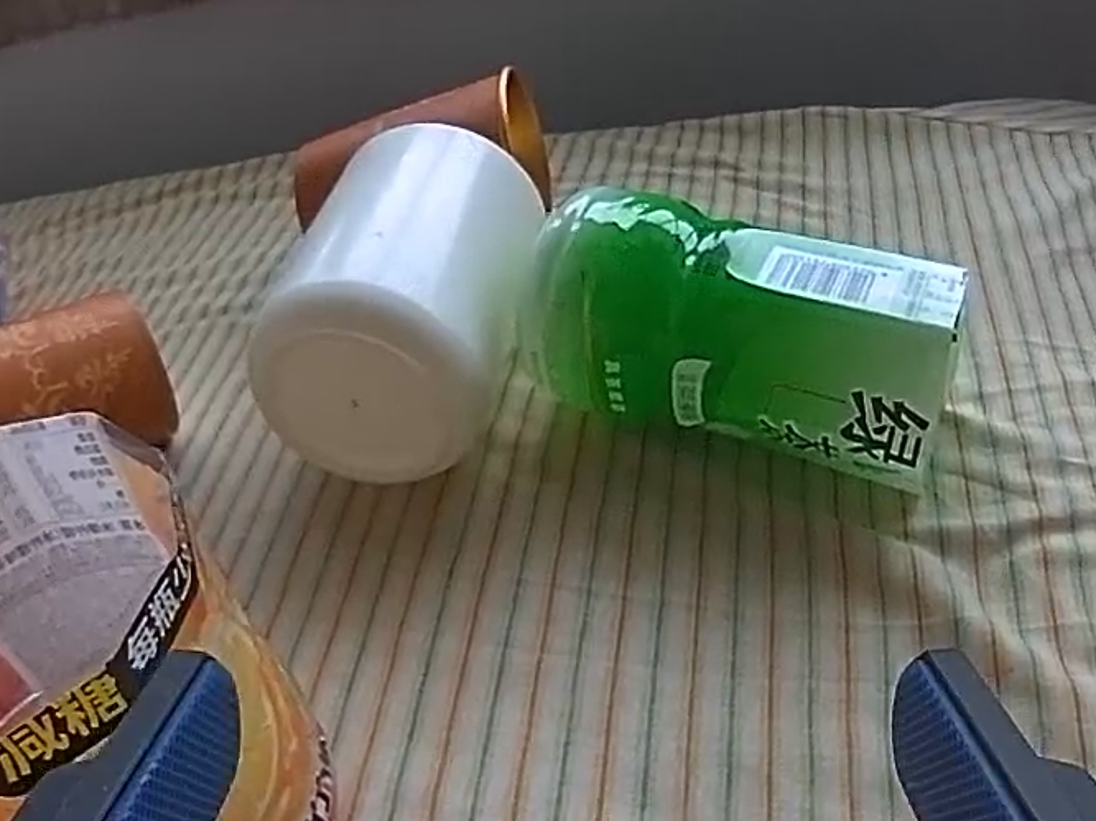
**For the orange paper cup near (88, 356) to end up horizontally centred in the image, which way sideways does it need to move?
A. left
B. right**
B

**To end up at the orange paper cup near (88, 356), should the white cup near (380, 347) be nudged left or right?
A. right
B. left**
B

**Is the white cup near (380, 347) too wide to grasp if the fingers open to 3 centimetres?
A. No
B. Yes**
B

